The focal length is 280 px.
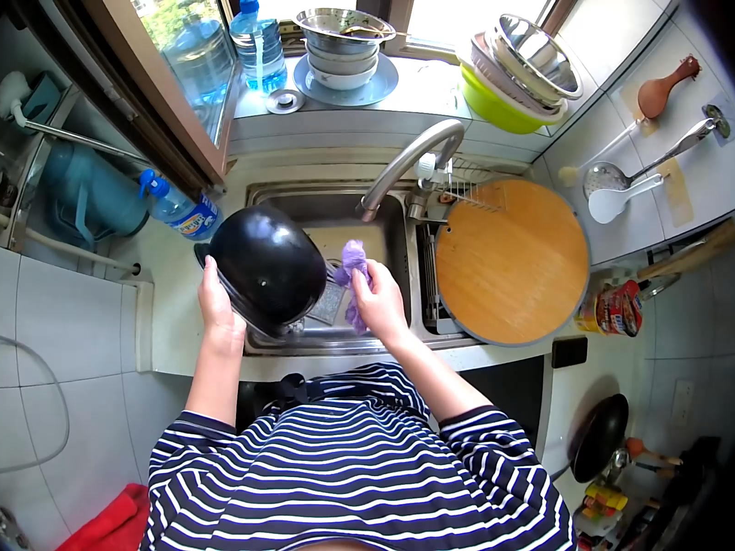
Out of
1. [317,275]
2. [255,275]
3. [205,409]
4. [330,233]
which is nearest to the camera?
[205,409]

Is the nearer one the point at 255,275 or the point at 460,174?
the point at 255,275

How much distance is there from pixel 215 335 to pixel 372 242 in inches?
23.16

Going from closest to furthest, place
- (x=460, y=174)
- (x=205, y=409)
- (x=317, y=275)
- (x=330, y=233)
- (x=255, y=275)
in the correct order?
(x=205, y=409) < (x=255, y=275) < (x=317, y=275) < (x=460, y=174) < (x=330, y=233)

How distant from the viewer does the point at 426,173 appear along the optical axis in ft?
1.675

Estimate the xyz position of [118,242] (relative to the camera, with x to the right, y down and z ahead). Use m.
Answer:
(-0.701, -0.092, 0.563)

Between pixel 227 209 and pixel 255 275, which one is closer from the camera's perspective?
pixel 255 275

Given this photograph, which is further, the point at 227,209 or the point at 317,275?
the point at 227,209

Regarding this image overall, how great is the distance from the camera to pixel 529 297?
0.580 meters

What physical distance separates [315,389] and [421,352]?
0.665 feet

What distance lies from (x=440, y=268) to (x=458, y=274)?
5.2 centimetres

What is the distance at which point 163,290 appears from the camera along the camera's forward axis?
55.9cm

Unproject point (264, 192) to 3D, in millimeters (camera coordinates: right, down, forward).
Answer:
(-260, -212, 662)

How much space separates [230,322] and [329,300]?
0.484 m

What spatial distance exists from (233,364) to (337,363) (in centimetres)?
27.8

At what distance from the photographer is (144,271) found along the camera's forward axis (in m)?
0.559

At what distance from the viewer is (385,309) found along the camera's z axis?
14.93 inches

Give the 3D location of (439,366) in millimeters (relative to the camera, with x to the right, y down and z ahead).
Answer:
(98, 120, 353)

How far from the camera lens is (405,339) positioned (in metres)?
0.366

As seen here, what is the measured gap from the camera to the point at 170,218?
0.468m

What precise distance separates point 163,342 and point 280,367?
306mm

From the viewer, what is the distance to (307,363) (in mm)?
577

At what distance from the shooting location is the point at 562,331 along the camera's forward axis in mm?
651
